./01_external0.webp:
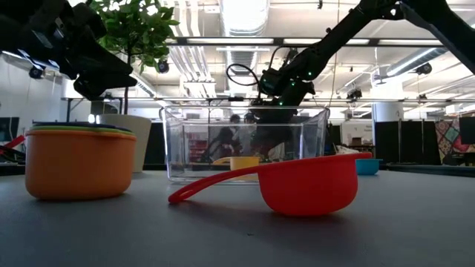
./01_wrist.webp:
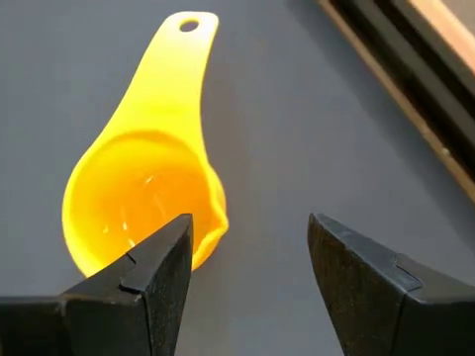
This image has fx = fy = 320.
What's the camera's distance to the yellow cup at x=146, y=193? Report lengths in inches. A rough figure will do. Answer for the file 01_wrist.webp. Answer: Maybe 6 in.
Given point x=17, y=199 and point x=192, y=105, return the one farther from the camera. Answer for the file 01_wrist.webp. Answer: Looks like point x=17, y=199.
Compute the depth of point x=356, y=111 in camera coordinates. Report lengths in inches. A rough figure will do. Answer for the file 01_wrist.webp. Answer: About 6 in from the camera.
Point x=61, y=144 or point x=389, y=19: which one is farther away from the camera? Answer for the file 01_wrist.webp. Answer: Point x=61, y=144 is more distant.
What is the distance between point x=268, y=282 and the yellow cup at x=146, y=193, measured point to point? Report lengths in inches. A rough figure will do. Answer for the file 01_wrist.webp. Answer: Approximately 3 in.
